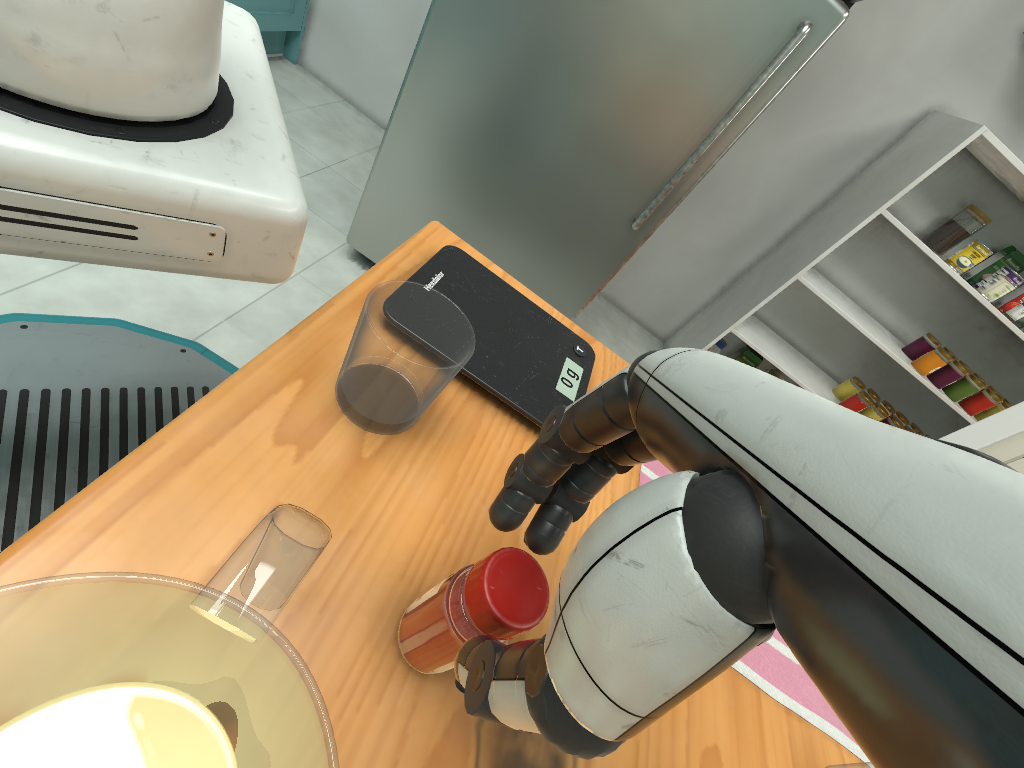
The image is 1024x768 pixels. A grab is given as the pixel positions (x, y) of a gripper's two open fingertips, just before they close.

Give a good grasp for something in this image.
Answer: [[349, 317], [460, 380]]

